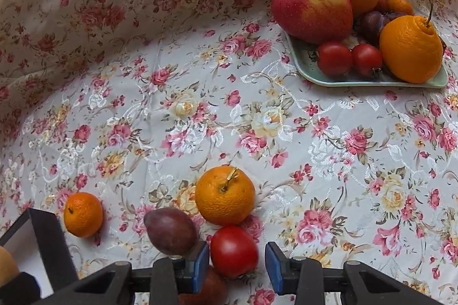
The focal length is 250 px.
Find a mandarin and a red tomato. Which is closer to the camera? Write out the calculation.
Mandarin: at (83, 214), depth ≈ 18.0 cm
Red tomato: at (233, 251), depth ≈ 15.9 cm
Comparison: 15.9 < 18.0
Closer: red tomato
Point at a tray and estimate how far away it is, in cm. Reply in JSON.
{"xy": [308, 60], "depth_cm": 21.1}
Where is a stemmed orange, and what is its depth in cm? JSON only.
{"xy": [225, 195], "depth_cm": 16.2}
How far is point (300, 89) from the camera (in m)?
0.211
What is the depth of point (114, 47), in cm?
25.5
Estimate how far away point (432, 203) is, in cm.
16.9
